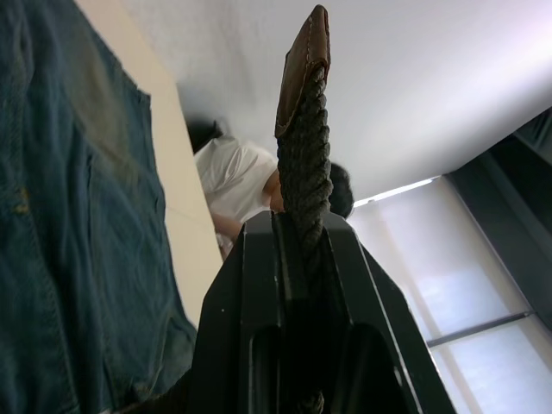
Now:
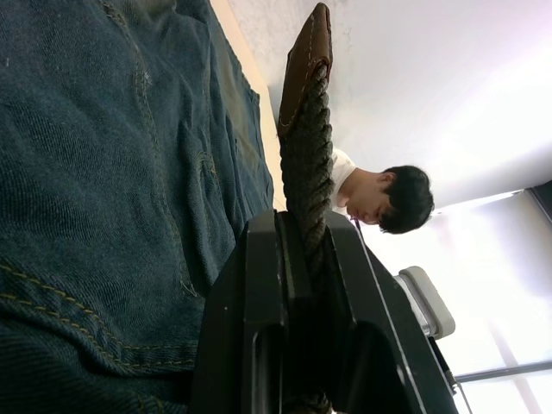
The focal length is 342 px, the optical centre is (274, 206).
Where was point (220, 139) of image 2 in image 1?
[45, 162]
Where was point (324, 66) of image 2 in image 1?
on the gripper
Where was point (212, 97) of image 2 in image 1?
[36, 108]
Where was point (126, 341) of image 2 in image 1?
out of view
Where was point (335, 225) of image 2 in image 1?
on the gripper
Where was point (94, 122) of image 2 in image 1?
out of view
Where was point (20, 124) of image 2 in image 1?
out of view
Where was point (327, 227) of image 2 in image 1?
on the gripper
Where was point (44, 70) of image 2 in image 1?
out of view
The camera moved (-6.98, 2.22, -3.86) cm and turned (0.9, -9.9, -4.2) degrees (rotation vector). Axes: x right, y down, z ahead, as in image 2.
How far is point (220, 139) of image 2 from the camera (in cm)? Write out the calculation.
Match in image 1: (45, 162)
Lens distortion: small
With the camera's turn undone = (45, 162) rotated by (-0.9, 9.9, 4.2) degrees = (126, 158)
Shift in x = 126 − 220 = -94 px
Pixels from centre = 126 − 274 = -148 px
Depth = (focal length × move right − pixels from centre × move ahead) / shift = (342 × (-6.98) − (-148) × (-3.86)) / (-94) = (-2387.16 − 571.28) / (-94) = -2958.44 / (-94) = 31.5 cm
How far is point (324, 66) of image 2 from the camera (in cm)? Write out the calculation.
Match in image 1: it moves with the camera, so can't triangulate
Estimated depth ≈ 7.8 cm
